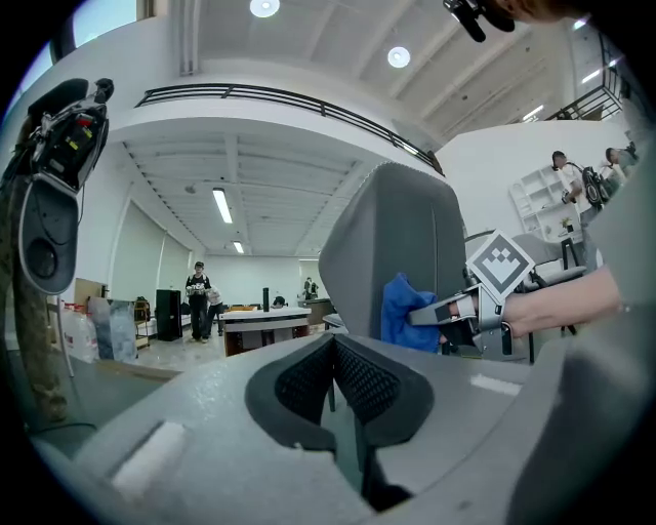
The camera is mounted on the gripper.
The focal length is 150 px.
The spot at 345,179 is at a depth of 2.7 metres.
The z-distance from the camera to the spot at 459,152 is 2.7 metres.
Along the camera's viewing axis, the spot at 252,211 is 3.5 metres out.
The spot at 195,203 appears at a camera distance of 2.7 metres.
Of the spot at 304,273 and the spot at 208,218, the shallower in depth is the spot at 208,218.
